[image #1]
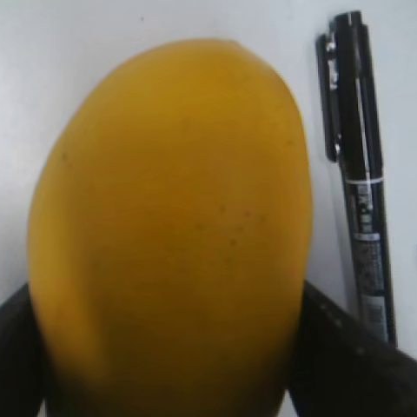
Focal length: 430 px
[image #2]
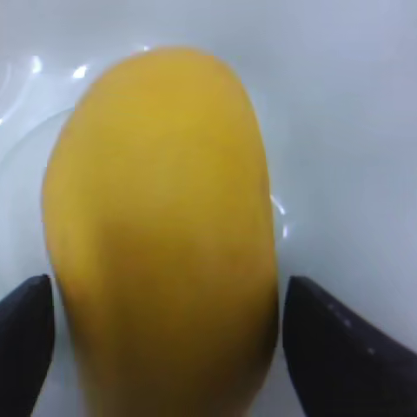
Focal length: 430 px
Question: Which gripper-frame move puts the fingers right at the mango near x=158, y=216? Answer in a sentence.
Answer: To bring the fingertips to the mango near x=158, y=216, the gripper must move 3 mm left, 38 mm up and 15 mm back.

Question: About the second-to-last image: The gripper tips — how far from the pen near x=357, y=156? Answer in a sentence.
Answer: Distance from the claw tips to the pen near x=357, y=156 is estimated at 73 mm.

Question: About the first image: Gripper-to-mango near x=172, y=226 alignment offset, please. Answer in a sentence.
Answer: The gripper is lined up with the mango near x=172, y=226 once it moves 0 mm right and 43 mm up.

